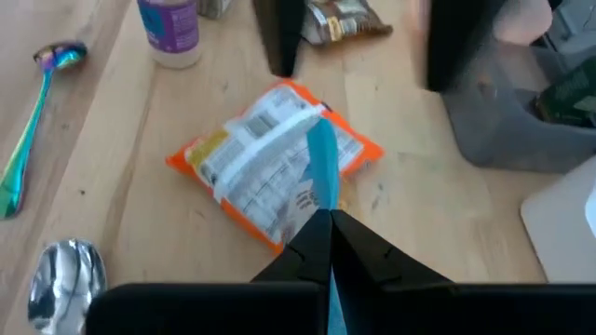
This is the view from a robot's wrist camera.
Question: how far away is the packet near <257, 166> from the camera in this shot
(in cm)
Answer: 21.6 centimetres

Question: how far past the spot at <262, 250> is the spot at <515, 204>, depth-wise
(in cm)
Answer: 7.2 centimetres

Question: What is the distance between the camera and the spot at <47, 303>, in cm?
Answer: 17.3 centimetres

Question: The spot at <149, 144>: less than 60 centimetres from camera? Answer yes or no.
Answer: yes

Question: Which object has the greater depth, the spot at <142, 247> or the spot at <5, 70>?
Answer: the spot at <5, 70>

Question: What distance separates the spot at <47, 240> from the camera, in cm?
Answer: 20.1 centimetres

